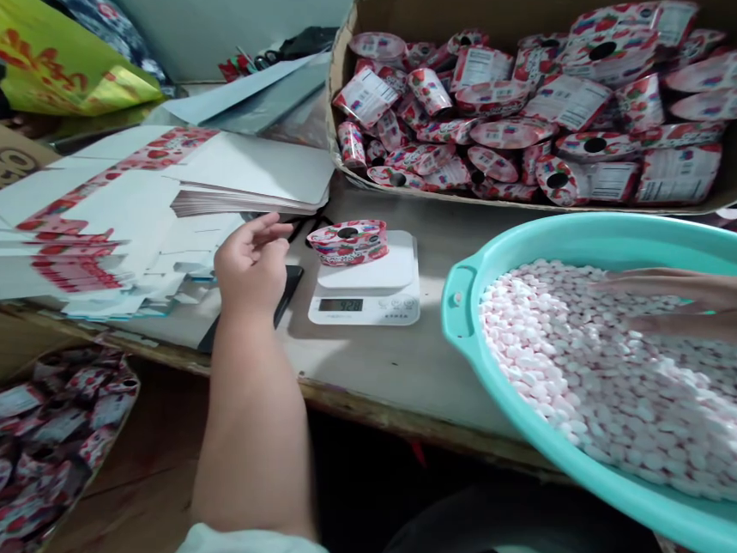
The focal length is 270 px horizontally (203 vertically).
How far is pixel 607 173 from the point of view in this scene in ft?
1.09

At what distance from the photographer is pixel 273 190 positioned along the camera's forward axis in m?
0.39

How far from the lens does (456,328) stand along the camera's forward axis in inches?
8.24

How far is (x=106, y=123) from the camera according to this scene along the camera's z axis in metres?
0.79

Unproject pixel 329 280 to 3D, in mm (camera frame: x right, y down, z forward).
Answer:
(-49, 6, 347)

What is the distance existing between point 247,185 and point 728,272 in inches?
22.64

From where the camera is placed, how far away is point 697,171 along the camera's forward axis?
28.6 centimetres

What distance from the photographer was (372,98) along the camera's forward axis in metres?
0.36

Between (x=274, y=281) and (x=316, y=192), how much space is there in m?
0.22

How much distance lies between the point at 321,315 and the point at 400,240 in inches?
6.66

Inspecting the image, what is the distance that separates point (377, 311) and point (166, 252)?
28.4 centimetres

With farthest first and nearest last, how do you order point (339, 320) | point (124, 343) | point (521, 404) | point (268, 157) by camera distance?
point (268, 157) → point (124, 343) → point (339, 320) → point (521, 404)

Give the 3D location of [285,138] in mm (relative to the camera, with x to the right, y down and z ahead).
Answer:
(-148, -331, 483)

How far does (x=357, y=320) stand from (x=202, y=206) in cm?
30.6

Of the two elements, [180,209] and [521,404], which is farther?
[180,209]

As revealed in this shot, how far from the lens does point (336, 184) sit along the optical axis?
48.8 cm

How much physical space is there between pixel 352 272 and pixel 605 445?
30.3 centimetres

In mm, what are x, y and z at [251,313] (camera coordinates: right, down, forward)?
(-108, 46, 261)

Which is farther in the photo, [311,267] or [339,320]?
[311,267]

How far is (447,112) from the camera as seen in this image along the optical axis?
38.3cm

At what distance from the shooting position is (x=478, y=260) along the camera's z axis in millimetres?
243

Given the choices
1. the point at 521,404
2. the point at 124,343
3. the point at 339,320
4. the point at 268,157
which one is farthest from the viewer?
the point at 268,157
